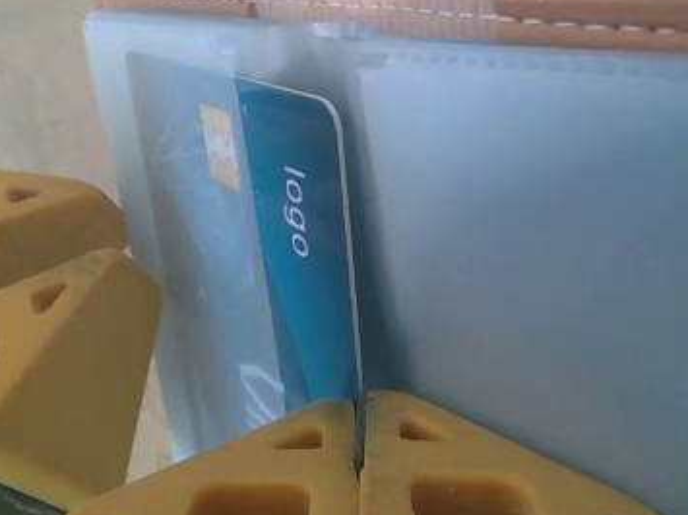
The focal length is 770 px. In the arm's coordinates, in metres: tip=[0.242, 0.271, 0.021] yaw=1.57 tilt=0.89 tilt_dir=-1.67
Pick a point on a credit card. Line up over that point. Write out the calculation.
Credit card: at (297, 262)
Spot straight below the gripper: (431, 395)
Error right in the picture ≈ -0.012 m
Error up in the picture ≈ 0.019 m
Picture right, in the arm's axes = (cos(yaw), sin(yaw)) = (cos(1.57), sin(1.57)) = (0.001, 1.000)
Picture up, in the arm's axes = (-sin(yaw), cos(yaw)) = (-1.000, 0.001)
Move = error right × picture right + error up × picture up = -0.012 × (0.001, 1.000) + 0.019 × (-1.000, 0.001) = (-0.019, -0.012) m
New position = tip + move = (0.242, 0.271) + (-0.019, -0.012) = (0.223, 0.259) m
Length of the move = √((-0.019)² + (-0.012)²) = 0.022 m
Already lined up (within 0.02 m)? 0.022 ≥ 0.02, so no
